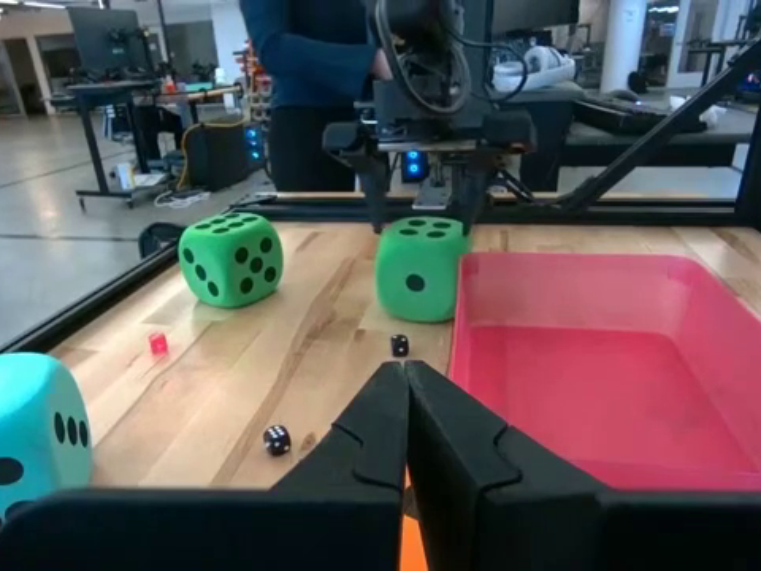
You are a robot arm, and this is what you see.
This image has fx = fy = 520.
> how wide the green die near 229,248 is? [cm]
About 10.5 cm
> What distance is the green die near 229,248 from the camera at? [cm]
About 49.8 cm
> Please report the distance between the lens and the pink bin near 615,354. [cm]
About 41.0 cm
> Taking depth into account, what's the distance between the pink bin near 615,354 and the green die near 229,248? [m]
About 0.356 m
